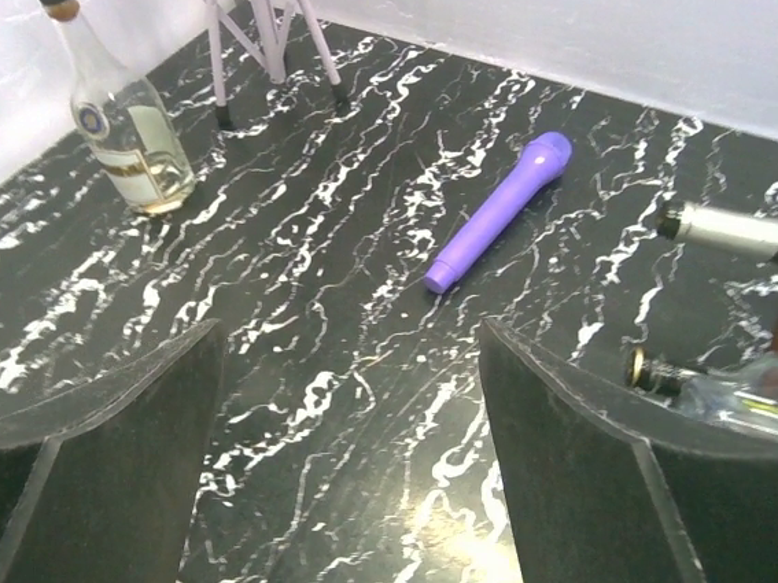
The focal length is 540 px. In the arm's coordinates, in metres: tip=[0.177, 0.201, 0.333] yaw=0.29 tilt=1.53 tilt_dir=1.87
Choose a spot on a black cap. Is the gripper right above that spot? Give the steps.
Black cap: pixel (667, 218)
Spot straight below the gripper: (406, 550)
Error right in the picture ≈ 0.192 m
Error up in the picture ≈ 0.169 m
Picture right, in the arm's axes = (cos(yaw), sin(yaw)) = (cos(0.29), sin(0.29)) = (0.958, 0.286)
Picture up, in the arm's axes = (-sin(yaw), cos(yaw)) = (-0.286, 0.958)
Move = error right × picture right + error up × picture up = 0.192 × (0.958, 0.286) + 0.169 × (-0.286, 0.958) = (0.136, 0.217) m
Goal = tip + move = (0.177, 0.201) + (0.136, 0.217) = (0.313, 0.418) m
Length of the move = √(0.136² + 0.217²) = 0.256 m
Lined up (within 0.02 m)? 0.256 ≥ 0.02, so no
